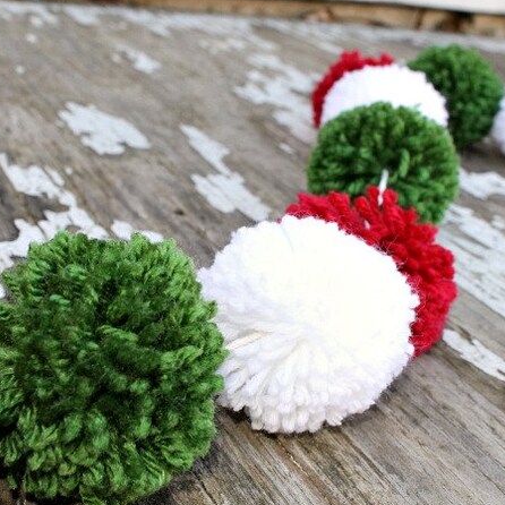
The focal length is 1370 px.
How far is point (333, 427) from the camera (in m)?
0.391
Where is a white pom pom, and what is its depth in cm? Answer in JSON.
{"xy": [308, 323], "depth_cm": 37.3}
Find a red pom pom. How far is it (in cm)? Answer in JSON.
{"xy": [397, 246], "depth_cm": 41.3}
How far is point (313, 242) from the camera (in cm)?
38.8
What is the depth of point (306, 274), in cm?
37.9
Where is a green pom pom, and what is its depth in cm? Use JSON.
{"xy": [101, 369], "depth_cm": 34.0}
